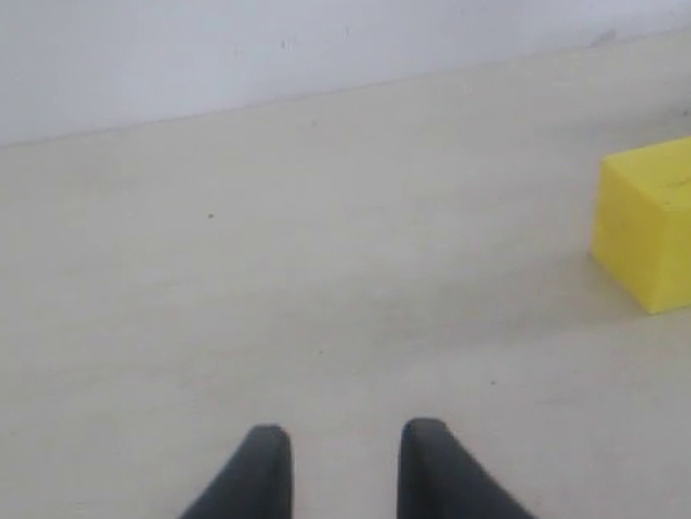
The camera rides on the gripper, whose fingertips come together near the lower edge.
From the fingertips, the distance to the cube comes to 0.309 m.
